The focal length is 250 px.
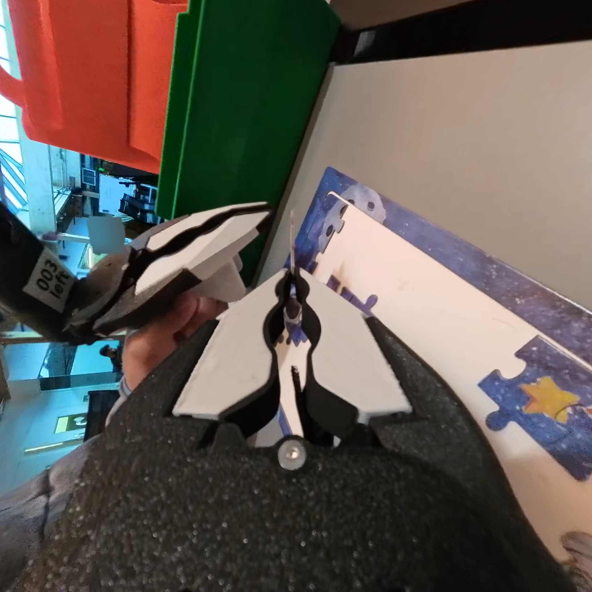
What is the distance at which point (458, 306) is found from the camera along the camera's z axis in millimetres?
118

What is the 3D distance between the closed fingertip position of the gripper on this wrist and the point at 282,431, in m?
0.166

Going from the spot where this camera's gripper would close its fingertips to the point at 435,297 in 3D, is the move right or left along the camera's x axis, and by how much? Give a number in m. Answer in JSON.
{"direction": "right", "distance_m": 0.072}

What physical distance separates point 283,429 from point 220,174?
0.242m

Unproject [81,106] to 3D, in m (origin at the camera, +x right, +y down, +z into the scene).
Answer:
(-0.312, -0.276, 0.362)

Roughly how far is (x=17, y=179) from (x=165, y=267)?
7.224m

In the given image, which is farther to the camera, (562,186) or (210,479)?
(562,186)

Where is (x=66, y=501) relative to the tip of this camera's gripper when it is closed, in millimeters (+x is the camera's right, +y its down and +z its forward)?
(-306, 289, 179)

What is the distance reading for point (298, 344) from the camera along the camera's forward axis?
22.4 centimetres

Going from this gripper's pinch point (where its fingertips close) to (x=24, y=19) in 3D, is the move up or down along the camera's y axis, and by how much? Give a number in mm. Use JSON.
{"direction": "up", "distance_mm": 320}

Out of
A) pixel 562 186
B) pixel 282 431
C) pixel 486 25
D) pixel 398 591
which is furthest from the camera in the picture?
pixel 282 431

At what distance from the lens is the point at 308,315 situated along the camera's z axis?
0.342 ft

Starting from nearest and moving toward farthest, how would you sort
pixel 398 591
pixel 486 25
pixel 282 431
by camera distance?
pixel 398 591 → pixel 486 25 → pixel 282 431

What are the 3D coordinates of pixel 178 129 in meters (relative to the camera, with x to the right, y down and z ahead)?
(-0.165, -0.235, 0.350)

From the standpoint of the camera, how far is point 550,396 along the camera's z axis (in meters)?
0.091

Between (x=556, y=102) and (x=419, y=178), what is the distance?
0.176 feet

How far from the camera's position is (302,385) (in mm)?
214

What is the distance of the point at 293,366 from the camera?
0.227 metres

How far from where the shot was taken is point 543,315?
0.094 meters

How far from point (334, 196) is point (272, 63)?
11.2 centimetres

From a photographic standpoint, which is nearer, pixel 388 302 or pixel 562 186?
pixel 562 186

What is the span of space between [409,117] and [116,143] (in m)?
0.471

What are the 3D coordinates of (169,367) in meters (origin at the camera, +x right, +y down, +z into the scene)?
(-0.039, 0.022, 0.076)

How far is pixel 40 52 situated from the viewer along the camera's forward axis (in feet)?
1.051

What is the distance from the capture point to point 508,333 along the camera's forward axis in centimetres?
10.2

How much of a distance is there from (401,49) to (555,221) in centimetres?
14.6

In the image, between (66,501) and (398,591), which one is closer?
(398,591)
